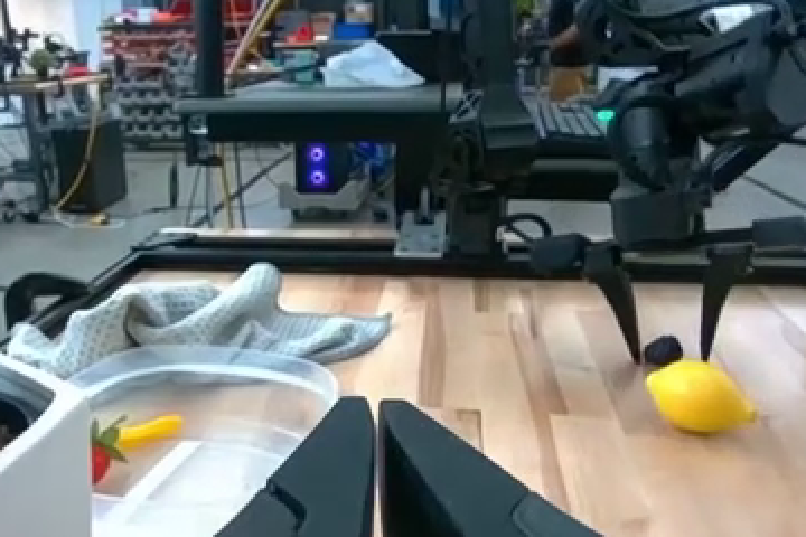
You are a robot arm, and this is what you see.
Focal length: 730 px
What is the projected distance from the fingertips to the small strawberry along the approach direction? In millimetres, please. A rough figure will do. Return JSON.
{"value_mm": 306}
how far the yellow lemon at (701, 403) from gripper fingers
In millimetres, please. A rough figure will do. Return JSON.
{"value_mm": 438}
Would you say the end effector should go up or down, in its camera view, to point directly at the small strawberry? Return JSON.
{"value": "down"}
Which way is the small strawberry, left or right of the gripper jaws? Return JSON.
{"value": "left"}
